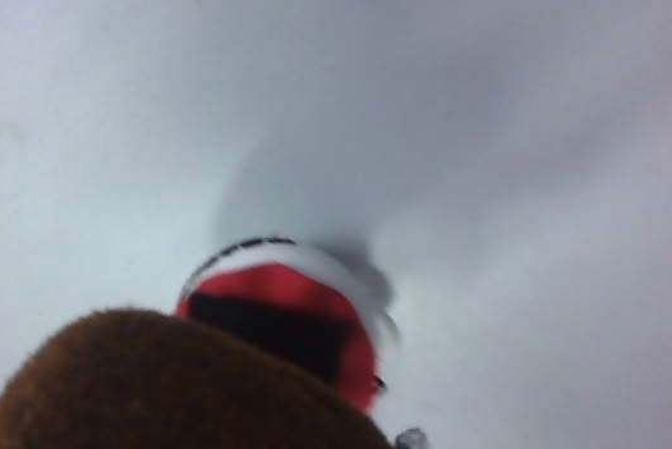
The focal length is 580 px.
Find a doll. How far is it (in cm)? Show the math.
Location: (284, 320)
Edge pixels: (208, 261), (379, 349)
Apparent span = sqrt((379 - 208)^2 + (349 - 261)^2) = 192 px
Actual span ≈ 4.6 cm
Distance = focal length * actual span / apparent span = 580 * 4.6 / 192 = 13.9 cm
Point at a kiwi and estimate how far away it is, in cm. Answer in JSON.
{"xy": [175, 441], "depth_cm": 6.9}
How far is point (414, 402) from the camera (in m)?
0.186
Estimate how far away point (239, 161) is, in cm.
17.5
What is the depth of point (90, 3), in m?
0.170
